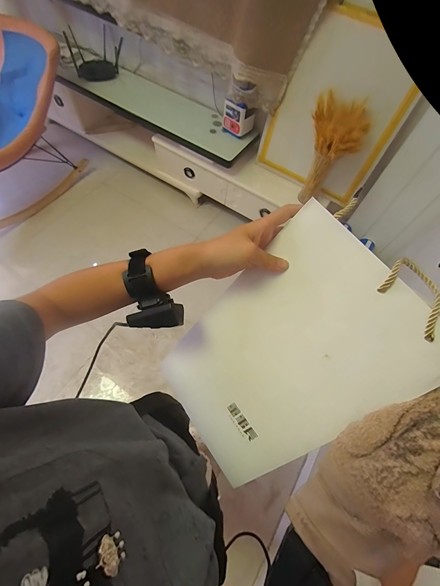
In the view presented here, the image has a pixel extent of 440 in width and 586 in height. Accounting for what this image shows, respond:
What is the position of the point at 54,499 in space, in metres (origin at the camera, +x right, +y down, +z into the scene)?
(-0.108, 0.135, 0.180)

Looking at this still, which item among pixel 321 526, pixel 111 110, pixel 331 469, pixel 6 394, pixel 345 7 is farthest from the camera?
pixel 111 110

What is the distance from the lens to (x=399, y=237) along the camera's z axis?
1.53 m

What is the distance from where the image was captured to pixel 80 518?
187mm

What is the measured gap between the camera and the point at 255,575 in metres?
1.04

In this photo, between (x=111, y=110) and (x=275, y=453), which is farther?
(x=111, y=110)

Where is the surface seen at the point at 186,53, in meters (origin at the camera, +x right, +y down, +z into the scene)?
(-0.162, -1.151, 1.323)

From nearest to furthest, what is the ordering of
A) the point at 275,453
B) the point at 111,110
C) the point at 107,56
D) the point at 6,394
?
the point at 6,394 → the point at 275,453 → the point at 107,56 → the point at 111,110

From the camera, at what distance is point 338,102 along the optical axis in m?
1.10

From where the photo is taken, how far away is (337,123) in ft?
3.52

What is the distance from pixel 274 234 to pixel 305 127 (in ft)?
4.65

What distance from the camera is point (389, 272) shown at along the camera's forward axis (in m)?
0.27

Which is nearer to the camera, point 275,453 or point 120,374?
point 275,453

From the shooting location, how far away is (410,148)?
1199 mm

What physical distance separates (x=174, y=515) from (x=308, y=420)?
0.580 ft

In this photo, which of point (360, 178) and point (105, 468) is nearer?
point (105, 468)

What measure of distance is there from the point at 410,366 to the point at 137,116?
6.933 ft

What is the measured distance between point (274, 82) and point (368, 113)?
16.64 inches

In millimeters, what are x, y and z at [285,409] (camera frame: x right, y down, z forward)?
(83, 148, 349)

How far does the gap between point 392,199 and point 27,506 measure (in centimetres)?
171.6

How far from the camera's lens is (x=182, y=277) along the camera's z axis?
0.34 metres

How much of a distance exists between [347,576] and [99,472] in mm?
226

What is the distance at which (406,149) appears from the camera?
120.8cm
